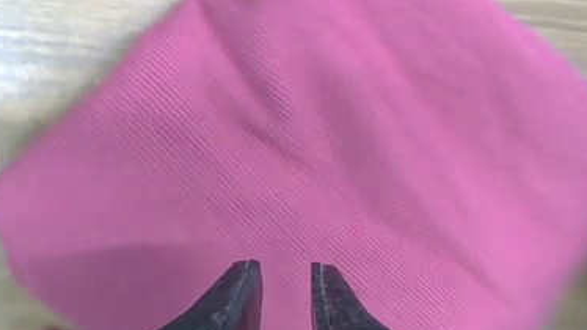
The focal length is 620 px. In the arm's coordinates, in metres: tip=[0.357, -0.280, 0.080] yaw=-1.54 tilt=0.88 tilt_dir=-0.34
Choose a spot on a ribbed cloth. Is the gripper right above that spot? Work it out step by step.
Ribbed cloth: pixel (341, 106)
Spot straight below the gripper: (230, 248)
Gap right in the picture ~ 0.034 m
Gap up in the picture ~ 0.045 m
Picture right, in the arm's axes = (cos(yaw), sin(yaw)) = (cos(-1.54), sin(-1.54)) = (0.031, -1.000)
Picture up, in the arm's axes = (-sin(yaw), cos(yaw)) = (1.000, 0.031)
Move = gap right * picture right + gap up * picture up = 0.034 * (0.031, -1.000) + 0.045 * (1.000, 0.031) = (0.046, -0.033) m
Goal = tip + move = (0.357, -0.280) + (0.046, -0.033) = (0.403, -0.313) m
Distance to move = sqrt(0.046**2 + (-0.033)**2) = 0.057 m
Lined up (within 0.02 m)? 0.057 >= 0.02, so no
